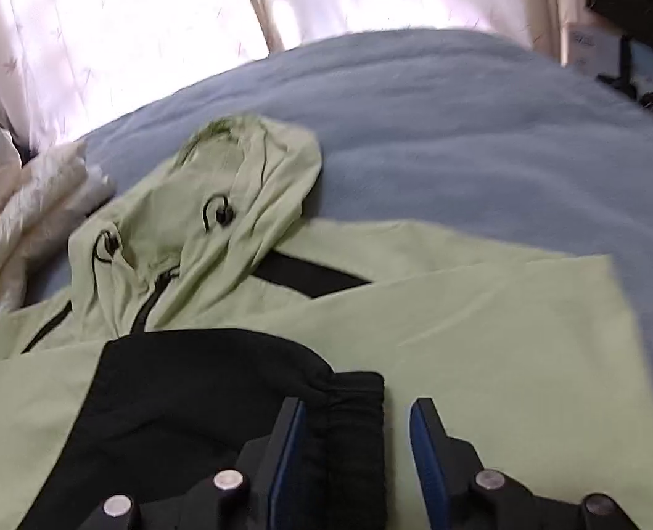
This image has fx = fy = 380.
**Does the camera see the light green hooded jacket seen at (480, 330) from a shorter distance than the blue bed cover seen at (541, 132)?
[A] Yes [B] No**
A

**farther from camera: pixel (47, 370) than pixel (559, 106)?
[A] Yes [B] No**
B

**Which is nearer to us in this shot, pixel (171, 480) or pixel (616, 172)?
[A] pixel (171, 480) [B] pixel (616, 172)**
A

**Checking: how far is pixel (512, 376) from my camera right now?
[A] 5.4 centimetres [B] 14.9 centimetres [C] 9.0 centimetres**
B

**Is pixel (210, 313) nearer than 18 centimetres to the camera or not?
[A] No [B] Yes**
A

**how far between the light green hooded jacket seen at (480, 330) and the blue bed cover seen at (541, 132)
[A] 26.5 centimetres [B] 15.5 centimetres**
A

